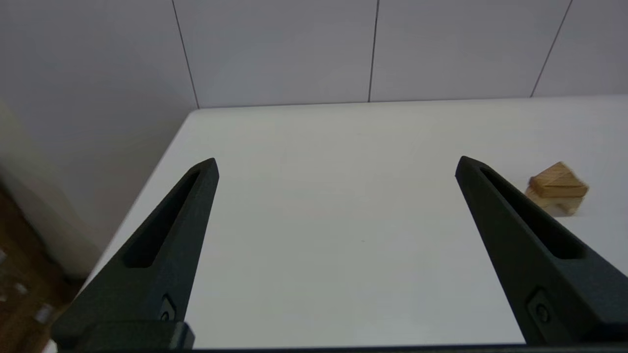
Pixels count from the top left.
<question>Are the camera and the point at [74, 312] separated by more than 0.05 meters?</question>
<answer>yes</answer>
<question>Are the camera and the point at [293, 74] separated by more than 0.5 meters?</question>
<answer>yes</answer>
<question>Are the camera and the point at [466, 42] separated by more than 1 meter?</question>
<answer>no</answer>
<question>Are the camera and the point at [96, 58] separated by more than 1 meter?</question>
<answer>no</answer>
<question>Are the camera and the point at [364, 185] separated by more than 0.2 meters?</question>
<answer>yes</answer>
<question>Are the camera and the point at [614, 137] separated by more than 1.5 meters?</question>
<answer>no</answer>
